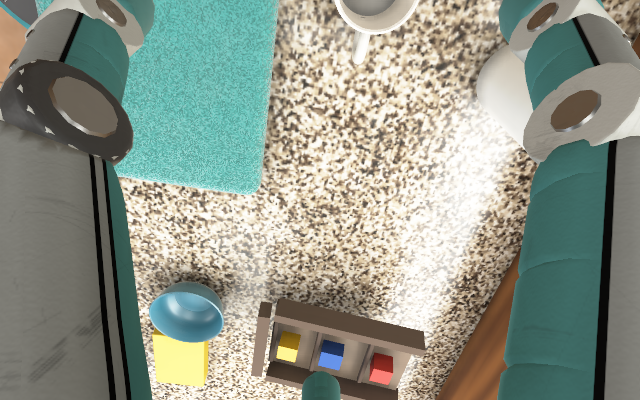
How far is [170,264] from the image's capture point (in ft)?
2.118

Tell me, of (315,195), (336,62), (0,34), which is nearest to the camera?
(336,62)

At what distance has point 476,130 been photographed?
0.514m

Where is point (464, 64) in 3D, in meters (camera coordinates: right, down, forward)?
(0.172, -0.161, 0.470)

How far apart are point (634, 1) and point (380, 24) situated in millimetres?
290

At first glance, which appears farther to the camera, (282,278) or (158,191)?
(282,278)

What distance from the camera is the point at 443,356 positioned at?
29.85 inches

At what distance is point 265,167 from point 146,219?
20.8cm

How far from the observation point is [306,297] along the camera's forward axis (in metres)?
0.680

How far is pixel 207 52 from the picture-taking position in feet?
1.393

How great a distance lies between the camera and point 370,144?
1.729 ft

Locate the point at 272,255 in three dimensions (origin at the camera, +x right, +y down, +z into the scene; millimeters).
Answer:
(-76, 89, 632)

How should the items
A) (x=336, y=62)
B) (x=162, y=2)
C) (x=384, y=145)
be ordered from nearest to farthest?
(x=162, y=2) < (x=336, y=62) < (x=384, y=145)

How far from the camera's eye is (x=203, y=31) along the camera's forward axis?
0.413m

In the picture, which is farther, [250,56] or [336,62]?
[336,62]

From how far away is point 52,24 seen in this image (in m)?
0.070

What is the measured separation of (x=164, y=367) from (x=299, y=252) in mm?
359

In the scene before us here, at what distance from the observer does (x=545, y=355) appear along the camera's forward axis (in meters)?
0.043

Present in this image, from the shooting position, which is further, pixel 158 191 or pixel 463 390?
pixel 463 390

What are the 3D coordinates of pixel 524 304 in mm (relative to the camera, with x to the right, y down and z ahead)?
(25, 13, 49)

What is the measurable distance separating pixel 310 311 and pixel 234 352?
0.261 meters

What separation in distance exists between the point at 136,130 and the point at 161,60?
0.094m
